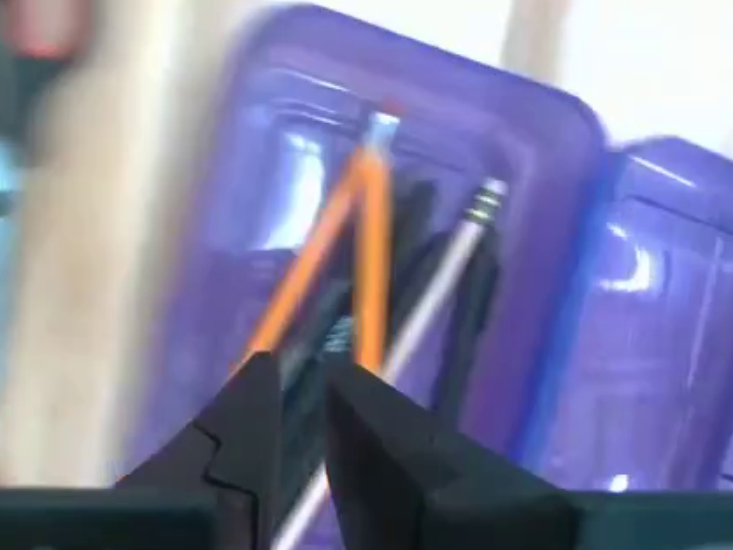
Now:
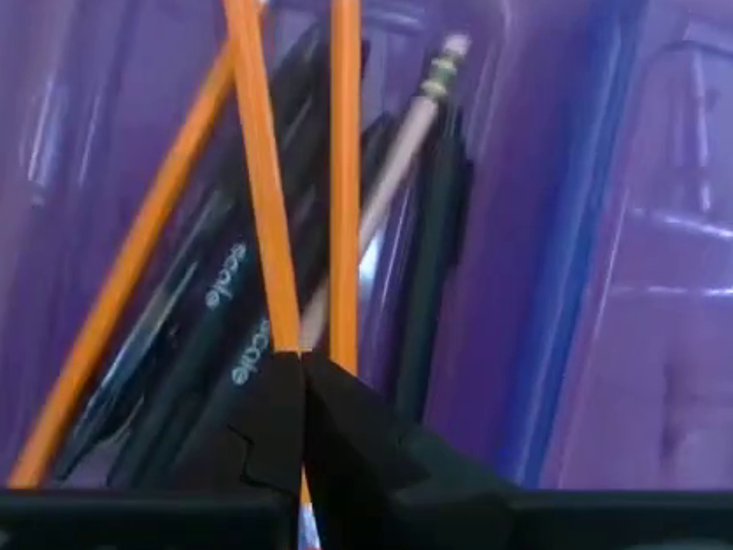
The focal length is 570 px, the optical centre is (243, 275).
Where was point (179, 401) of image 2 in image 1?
[304, 427]
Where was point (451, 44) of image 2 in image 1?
[490, 186]
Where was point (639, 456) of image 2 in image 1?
[584, 457]
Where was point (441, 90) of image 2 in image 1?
[485, 217]
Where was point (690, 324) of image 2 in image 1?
[621, 373]
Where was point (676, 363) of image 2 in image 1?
[610, 398]
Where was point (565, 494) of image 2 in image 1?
on the gripper
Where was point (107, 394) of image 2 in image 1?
hidden
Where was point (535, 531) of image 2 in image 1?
on the gripper
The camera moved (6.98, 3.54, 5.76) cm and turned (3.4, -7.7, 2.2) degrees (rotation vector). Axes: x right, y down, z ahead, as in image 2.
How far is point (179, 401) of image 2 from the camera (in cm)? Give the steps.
Same point in image 1: (304, 427)
Lens distortion: small
Without the rotation = (304, 427) rotated by (-3.4, 7.7, -2.2) degrees = (392, 464)
Shift in x = 392 - 179 = 213 px
Pixels from centre = 392 - 243 = 149 px
Depth = (focal length × move right - pixels from centre × move ahead) / shift = (570 × 6.98 - 149 × 5.76) / 213 = (3978.6 - 858.24) / 213 = 3120.36 / 213 = 14.6 cm
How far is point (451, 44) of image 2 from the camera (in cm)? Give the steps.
Same point in image 1: (490, 186)
Lens distortion: small
Without the rotation = (490, 186) rotated by (-3.4, 7.7, -2.2) degrees = (581, 204)
Shift in y = 204 - 44 = 160 px
Pixels from centre = 204 - 275 = -71 px
Depth = (focal length × move down - pixels from centre × move ahead) / shift = (570 × 3.54 - (-71) × 5.76) / 160 = (2017.8 - (-408.96)) / 160 = 2426.76 / 160 = 15.2 cm
